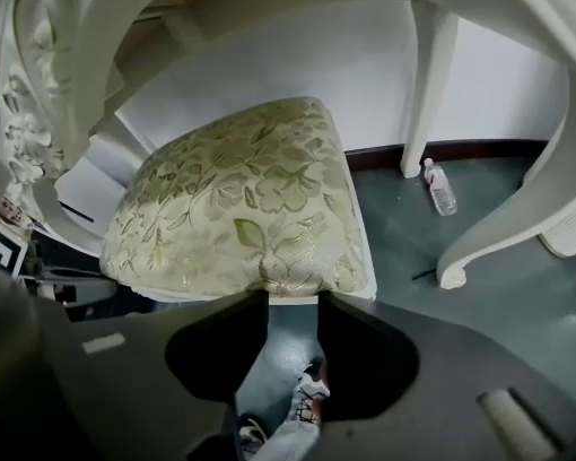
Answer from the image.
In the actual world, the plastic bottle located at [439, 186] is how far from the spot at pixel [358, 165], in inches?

Roughly 11.7 in

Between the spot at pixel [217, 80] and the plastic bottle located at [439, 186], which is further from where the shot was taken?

The plastic bottle located at [439, 186]

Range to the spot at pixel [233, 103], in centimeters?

Roughly 39.7 cm

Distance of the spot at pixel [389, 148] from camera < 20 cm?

No

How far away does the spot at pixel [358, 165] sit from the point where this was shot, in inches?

Roughly 22.4 in

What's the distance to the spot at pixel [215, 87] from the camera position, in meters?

Roughly 0.350 m

